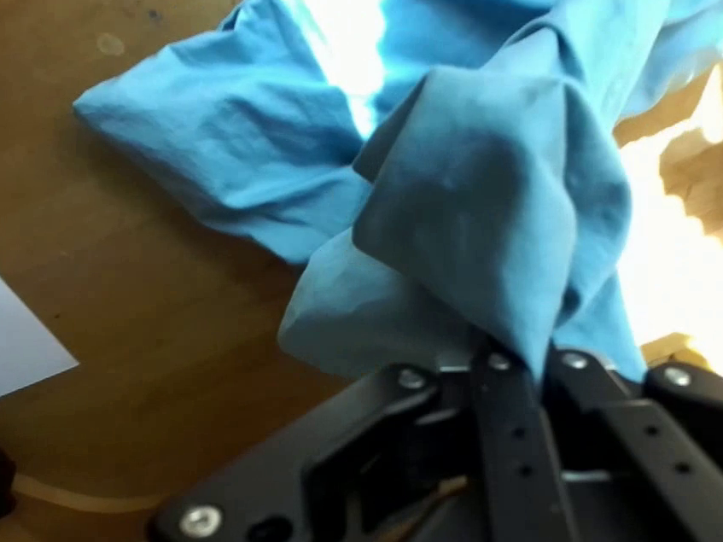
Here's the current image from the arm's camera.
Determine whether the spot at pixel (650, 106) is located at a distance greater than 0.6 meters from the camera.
no
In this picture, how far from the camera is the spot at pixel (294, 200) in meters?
I'd say 0.468 meters.
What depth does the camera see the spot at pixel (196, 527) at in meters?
Its depth is about 0.086 meters.
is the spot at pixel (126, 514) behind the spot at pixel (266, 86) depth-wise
yes
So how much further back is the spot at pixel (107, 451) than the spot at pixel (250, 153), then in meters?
Close to 0.185 meters.
